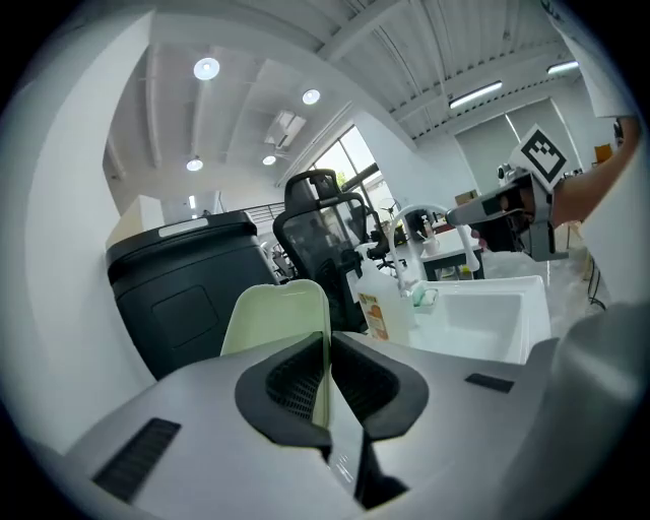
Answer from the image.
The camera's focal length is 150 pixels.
which one is more distant the spot at pixel (266, 179) or the spot at pixel (222, 340)
The spot at pixel (266, 179) is the farther one.
Report the point-to-point distance between the spot at pixel (190, 289) and the spot at pixel (336, 143).
The distance is about 6.6 metres.
Which has the larger depth value, the spot at pixel (204, 187) or the spot at pixel (247, 161)?
My answer is the spot at pixel (247, 161).
Would the spot at pixel (395, 166) be farther from the viewpoint than the spot at pixel (190, 289)? True or false?
True.
Please tell me the depth of the spot at pixel (336, 143) as seen from the camera.
5.1 metres from the camera.
Tell me how far it is between the spot at pixel (222, 340) and the spot at pixel (247, 161).
7.3 metres or so.
